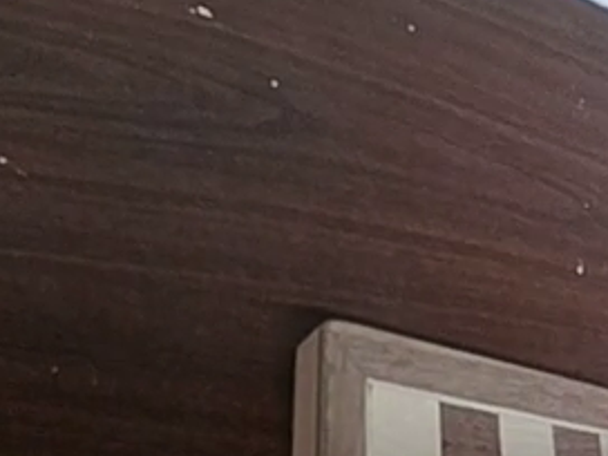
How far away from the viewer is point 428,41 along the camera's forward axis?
45.7 centimetres

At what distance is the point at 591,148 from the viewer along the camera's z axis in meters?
0.481

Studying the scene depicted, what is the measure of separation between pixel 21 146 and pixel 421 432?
0.198 meters

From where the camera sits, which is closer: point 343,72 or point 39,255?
point 39,255

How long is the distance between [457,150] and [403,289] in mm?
106

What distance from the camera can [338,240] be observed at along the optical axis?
343mm

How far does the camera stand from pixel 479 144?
42.6 cm

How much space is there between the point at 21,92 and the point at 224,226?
0.352 ft

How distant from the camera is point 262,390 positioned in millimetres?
288

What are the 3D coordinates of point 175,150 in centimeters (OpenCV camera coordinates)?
(-5.6, -3.4, 32.8)

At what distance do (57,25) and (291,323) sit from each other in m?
0.178

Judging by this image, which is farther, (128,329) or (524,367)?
(524,367)

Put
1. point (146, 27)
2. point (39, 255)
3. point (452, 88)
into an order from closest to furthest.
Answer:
point (39, 255) → point (146, 27) → point (452, 88)

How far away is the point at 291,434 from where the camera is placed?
0.283 m

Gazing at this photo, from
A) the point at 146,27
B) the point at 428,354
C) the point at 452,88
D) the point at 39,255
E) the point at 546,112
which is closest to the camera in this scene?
the point at 39,255

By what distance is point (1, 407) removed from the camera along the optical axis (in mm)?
241

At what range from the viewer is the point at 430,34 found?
0.462 m

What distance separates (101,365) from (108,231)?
0.057 m

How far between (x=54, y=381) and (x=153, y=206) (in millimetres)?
87

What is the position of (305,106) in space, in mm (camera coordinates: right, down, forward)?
(0, -62, 378)

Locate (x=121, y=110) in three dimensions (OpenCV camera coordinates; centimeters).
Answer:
(-8.1, -5.3, 32.7)

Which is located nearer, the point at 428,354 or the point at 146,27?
the point at 428,354

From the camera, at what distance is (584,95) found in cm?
51.6
